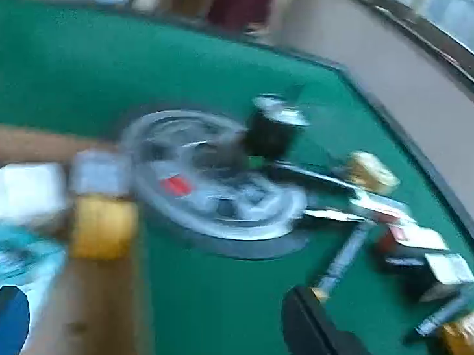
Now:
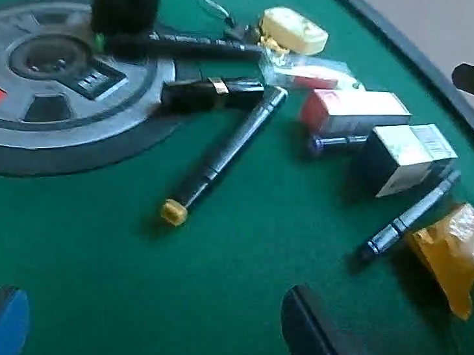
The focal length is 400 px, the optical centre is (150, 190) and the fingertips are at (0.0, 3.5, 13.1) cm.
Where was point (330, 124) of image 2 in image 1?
[396, 250]
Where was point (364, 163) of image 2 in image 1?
[416, 278]
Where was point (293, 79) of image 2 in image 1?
[374, 213]
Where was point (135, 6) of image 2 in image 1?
[280, 140]
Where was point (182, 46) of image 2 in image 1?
[311, 179]
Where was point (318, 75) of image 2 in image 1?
[389, 212]
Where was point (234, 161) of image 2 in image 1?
[344, 267]
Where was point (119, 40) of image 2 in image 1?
[269, 165]
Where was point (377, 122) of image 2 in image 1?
[426, 251]
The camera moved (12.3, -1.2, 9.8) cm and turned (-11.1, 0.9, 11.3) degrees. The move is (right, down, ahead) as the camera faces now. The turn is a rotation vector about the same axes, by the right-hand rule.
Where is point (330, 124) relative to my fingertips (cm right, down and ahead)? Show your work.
Same point in image 1: (396, 250)
Lens distortion: too large to triangulate
Depth by eye ≈ 25.0 cm
Right of the camera ≈ 12.2 cm
Down from the camera ≈ -4.5 cm
Offset = (right, down, depth) - fingertips = (12.2, -4.5, 25.0) - (0.0, 3.5, 13.1) = (12.2, -8.0, 11.9) cm
Between the fingers? no
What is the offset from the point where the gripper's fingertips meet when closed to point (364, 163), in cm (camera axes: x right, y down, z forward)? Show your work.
Same point in image 1: (416, 278)
Lens distortion: too large to triangulate
Depth by eye ≈ 24.6 cm
Right of the camera ≈ 14.7 cm
Down from the camera ≈ -1.9 cm
Offset = (right, down, depth) - fingertips = (14.7, -1.9, 24.6) - (0.0, 3.5, 13.1) = (14.7, -5.4, 11.5) cm
Between the fingers? no
